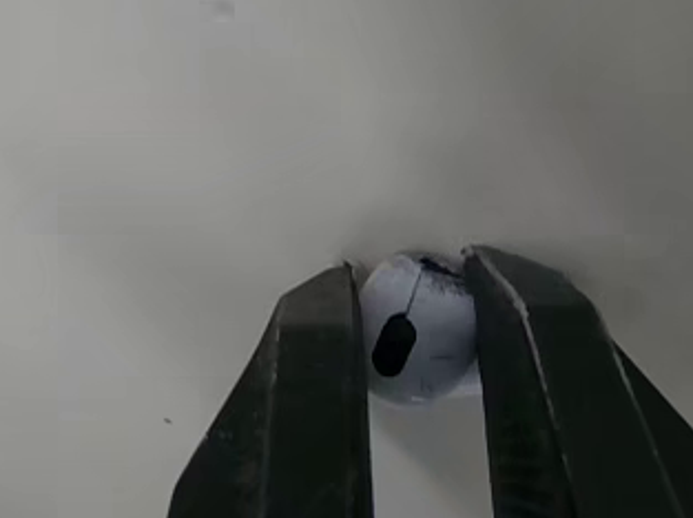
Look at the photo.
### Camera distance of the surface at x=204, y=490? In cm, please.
approx. 6.8 cm

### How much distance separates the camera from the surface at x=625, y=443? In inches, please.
approx. 2.7 in

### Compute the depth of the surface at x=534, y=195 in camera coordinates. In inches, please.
approx. 3.7 in

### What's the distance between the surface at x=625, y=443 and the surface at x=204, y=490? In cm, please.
approx. 3.3 cm

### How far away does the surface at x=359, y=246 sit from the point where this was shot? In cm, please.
approx. 9.9 cm

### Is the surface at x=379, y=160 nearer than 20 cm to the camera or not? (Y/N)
Y

